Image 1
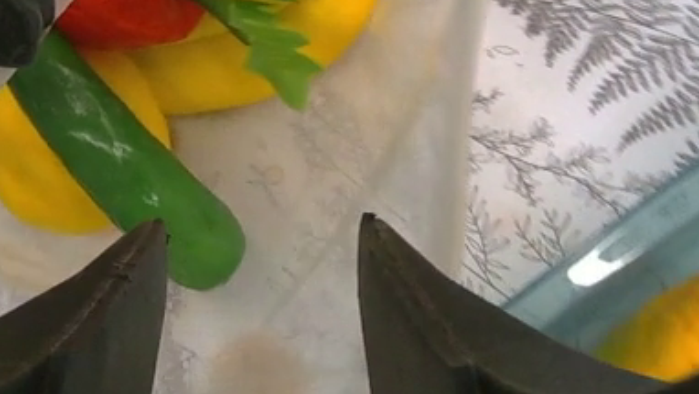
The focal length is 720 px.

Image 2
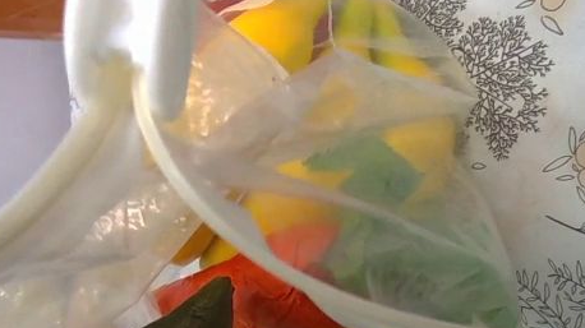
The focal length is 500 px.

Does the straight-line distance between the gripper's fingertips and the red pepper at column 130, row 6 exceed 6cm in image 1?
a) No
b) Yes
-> b) Yes
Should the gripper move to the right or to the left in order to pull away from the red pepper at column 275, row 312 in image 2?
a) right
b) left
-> a) right
